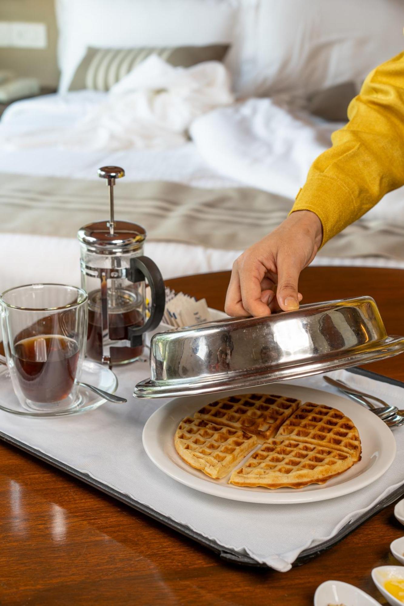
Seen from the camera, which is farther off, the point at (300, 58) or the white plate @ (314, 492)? the point at (300, 58)
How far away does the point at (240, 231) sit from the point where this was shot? 186 cm
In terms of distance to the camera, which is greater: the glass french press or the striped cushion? the striped cushion
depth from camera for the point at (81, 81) 326 cm
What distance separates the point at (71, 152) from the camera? 242 cm
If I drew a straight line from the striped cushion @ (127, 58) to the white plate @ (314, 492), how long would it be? 247 cm
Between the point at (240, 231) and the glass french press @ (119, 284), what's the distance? 66 cm
